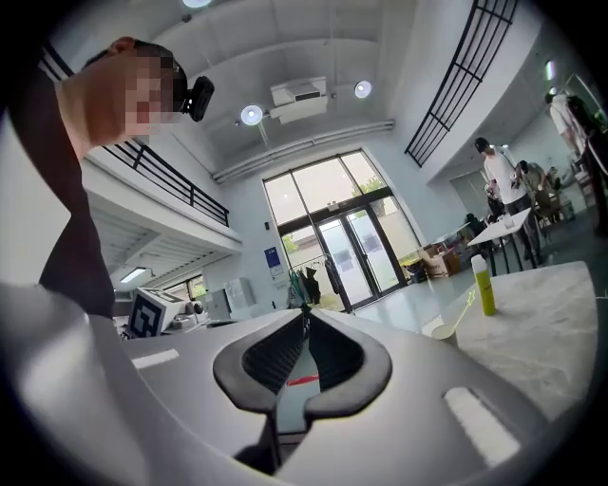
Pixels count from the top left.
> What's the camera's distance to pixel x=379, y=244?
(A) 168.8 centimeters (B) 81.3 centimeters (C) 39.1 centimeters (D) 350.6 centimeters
(D) 350.6 centimeters
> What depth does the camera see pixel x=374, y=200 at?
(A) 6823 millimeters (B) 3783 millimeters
(B) 3783 millimeters
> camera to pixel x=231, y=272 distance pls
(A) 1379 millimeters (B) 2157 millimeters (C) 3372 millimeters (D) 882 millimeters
(C) 3372 millimeters
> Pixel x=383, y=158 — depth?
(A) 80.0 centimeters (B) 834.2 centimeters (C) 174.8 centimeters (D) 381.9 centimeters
(D) 381.9 centimeters
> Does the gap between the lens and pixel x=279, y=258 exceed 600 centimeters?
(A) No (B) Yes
(A) No
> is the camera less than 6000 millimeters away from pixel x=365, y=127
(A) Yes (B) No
(A) Yes
